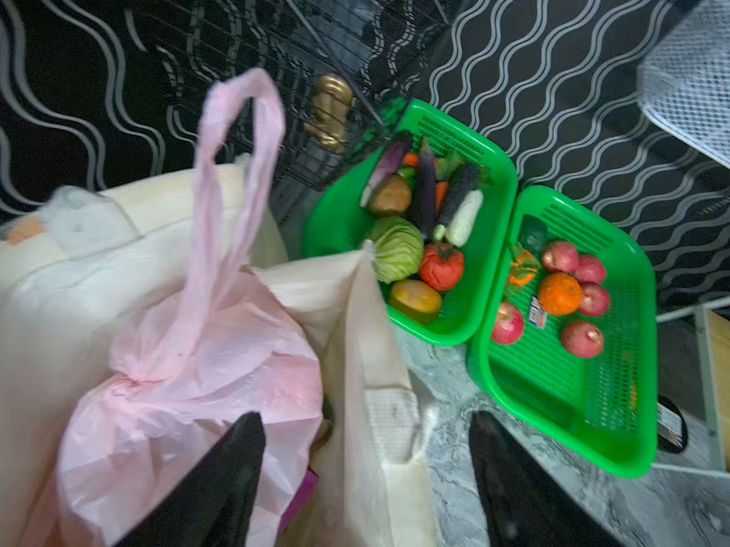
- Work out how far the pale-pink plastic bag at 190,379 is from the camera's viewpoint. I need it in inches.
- 7.8 inches.
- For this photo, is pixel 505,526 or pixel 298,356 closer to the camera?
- Pixel 505,526.
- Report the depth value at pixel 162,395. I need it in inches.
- 7.8 inches.
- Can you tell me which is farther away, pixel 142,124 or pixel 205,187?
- Pixel 142,124.
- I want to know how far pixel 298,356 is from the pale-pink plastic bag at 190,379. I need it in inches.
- 2.8 inches.
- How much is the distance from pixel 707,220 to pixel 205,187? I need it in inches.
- 28.8 inches.
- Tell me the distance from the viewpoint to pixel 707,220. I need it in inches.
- 19.4 inches.
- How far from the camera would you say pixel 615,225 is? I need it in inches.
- 22.3 inches.
